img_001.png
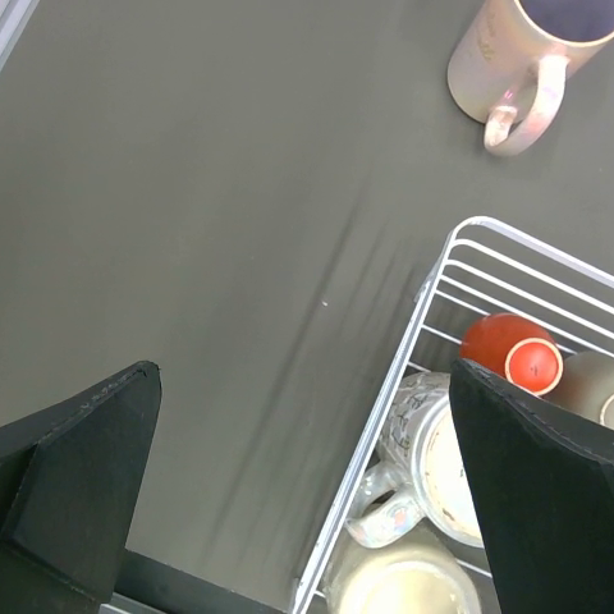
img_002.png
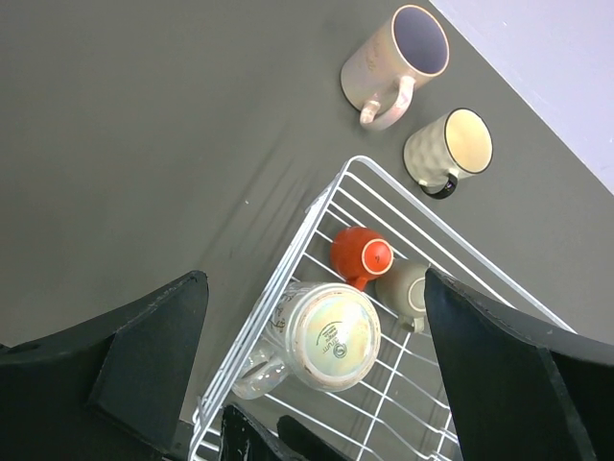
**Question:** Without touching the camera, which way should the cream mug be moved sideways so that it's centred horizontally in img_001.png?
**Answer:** Left

